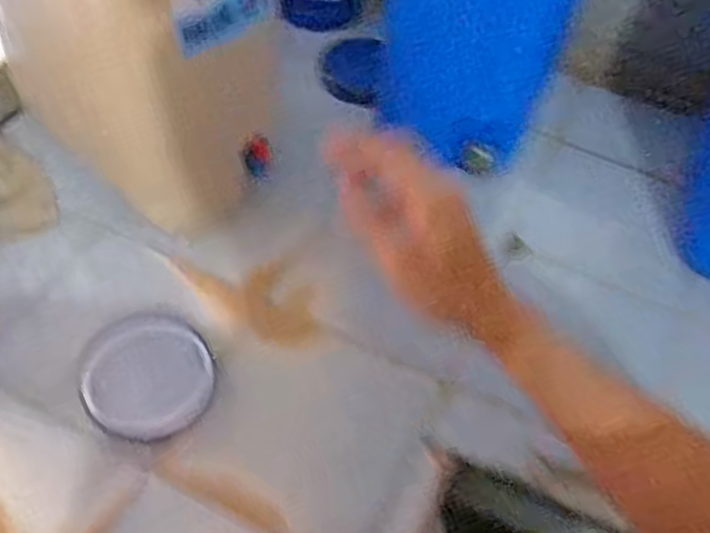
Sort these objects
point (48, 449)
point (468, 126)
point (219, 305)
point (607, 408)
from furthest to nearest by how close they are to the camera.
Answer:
point (468, 126), point (219, 305), point (48, 449), point (607, 408)

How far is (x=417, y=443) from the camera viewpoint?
647 mm

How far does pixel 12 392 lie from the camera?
0.629m

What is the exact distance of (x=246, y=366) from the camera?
0.658 metres

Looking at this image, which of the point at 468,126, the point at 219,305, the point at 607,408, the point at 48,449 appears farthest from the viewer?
the point at 468,126

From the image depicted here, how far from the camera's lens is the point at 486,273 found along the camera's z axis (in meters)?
0.449

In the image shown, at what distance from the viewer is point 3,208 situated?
742mm

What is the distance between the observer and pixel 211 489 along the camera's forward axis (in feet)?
1.982

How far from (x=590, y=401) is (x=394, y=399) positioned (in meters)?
0.251

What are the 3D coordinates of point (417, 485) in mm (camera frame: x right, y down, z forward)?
(56, 196, 632)

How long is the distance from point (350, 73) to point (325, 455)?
1.533 feet

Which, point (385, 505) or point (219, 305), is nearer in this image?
point (385, 505)

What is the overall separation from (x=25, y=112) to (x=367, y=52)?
0.405m

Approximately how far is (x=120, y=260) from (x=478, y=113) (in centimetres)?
42.8

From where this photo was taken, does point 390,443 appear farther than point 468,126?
No

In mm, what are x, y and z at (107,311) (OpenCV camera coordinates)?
(-243, 44, 685)

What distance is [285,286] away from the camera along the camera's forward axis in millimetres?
727

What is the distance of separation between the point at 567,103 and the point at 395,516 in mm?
536

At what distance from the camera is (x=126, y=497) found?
58.8 centimetres

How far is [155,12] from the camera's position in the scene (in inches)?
21.23

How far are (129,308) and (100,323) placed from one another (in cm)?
3.1

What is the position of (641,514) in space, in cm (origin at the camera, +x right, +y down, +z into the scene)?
(17.3, 15.0, 43.1)

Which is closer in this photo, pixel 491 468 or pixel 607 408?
pixel 607 408
